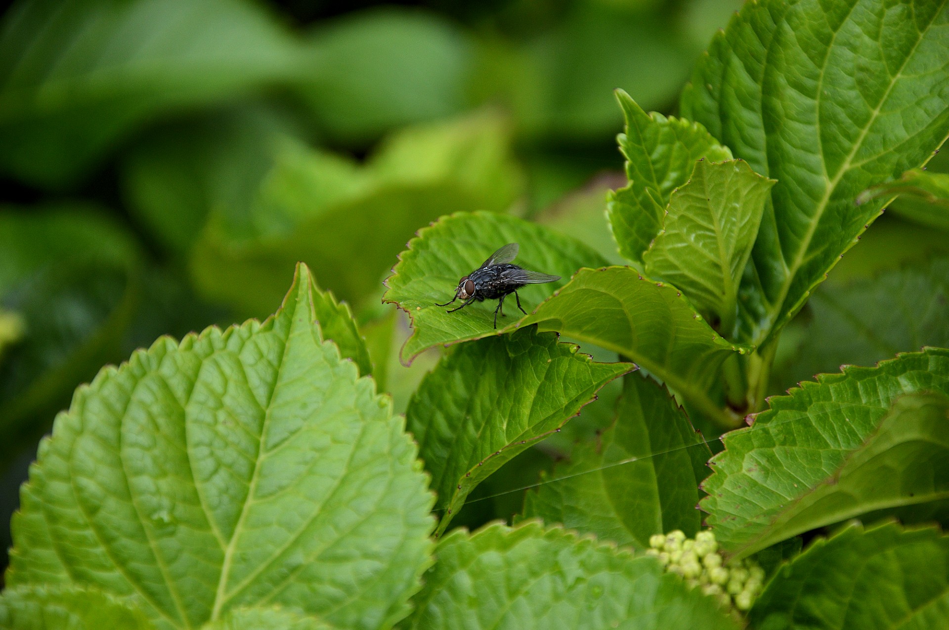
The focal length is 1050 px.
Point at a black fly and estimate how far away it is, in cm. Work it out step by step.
Position in the image: (496, 281)
Opposite edges: (435, 305), (559, 276)
Span in the image = √((559 − 435)² + (305 − 276)²) = 127 px
Physical span ≈ 1.3 cm
Depth = focal length × physical span ÷ span in the image = 1050 × 1.3 ÷ 127 = 10.7 cm
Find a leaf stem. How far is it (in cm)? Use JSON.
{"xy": [760, 373], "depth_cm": 9.9}
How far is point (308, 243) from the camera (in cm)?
16.0
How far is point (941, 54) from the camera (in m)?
0.091
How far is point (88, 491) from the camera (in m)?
0.089
